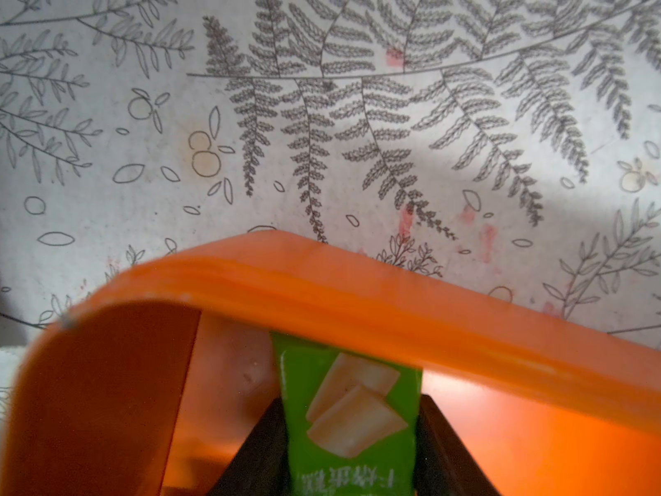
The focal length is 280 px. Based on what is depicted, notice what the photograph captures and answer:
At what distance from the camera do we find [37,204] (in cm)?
9.4

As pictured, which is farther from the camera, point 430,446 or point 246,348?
point 246,348

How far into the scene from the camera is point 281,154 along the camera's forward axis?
90mm

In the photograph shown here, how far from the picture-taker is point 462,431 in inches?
3.86

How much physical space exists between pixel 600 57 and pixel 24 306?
0.658 feet

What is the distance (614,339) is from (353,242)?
0.314 feet

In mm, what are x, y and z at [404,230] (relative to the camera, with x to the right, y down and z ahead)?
(25, -5, 91)

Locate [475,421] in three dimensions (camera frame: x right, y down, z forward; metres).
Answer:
(0.053, 0.059, 0.097)

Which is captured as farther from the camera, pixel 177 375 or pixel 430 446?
pixel 177 375

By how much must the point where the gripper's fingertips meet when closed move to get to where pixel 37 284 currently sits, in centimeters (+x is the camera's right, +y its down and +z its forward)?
(-10.2, -4.0, 0.3)

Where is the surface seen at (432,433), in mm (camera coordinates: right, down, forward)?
(27, 45, 70)

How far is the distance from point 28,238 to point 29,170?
20 millimetres

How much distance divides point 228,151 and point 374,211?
50 mm

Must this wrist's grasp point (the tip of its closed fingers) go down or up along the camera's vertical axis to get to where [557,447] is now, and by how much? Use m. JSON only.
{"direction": "down", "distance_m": 0.018}

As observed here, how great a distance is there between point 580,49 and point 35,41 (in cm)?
16.4

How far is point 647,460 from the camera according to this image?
97 mm

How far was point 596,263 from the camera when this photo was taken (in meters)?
0.091

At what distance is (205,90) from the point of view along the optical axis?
0.088 meters

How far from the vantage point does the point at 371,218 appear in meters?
0.091

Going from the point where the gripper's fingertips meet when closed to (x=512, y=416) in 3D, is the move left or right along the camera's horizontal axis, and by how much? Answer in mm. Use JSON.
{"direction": "right", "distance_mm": 60}

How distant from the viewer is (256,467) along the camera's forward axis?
0.065 meters

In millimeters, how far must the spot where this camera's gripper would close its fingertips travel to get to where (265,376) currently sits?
30

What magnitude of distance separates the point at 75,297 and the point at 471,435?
145 millimetres

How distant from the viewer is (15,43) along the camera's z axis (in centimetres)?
8.8

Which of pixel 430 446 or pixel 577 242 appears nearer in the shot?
pixel 430 446
